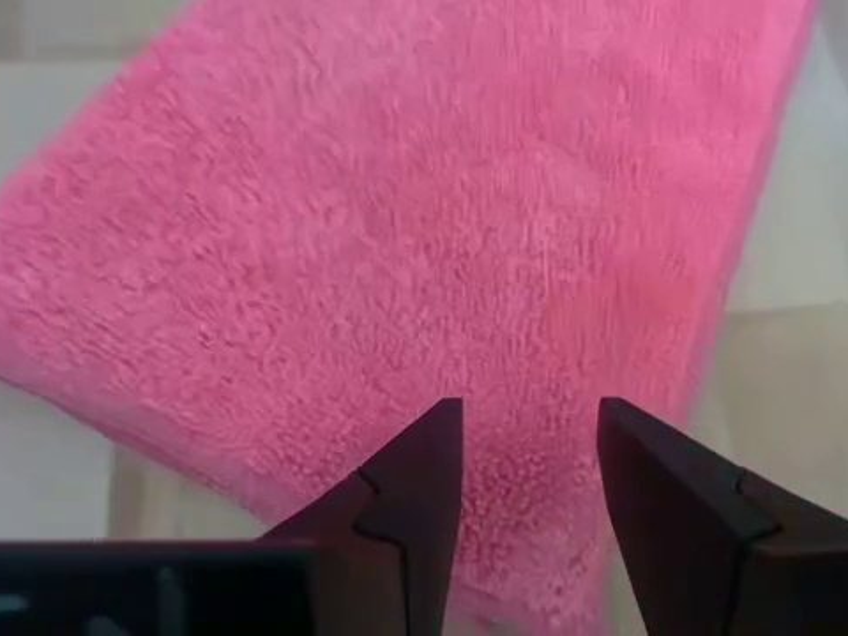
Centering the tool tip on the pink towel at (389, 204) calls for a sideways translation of 1.4 inches to the left.
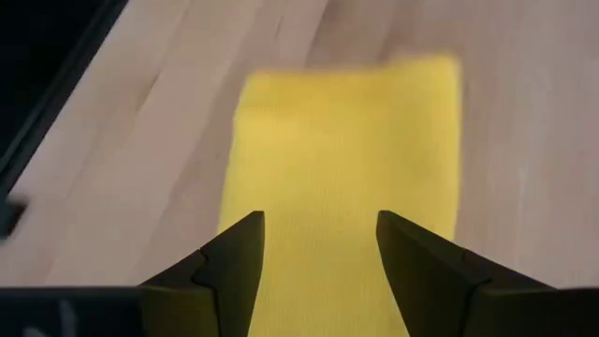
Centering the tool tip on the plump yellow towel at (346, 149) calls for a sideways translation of 0.6 inches to the right.
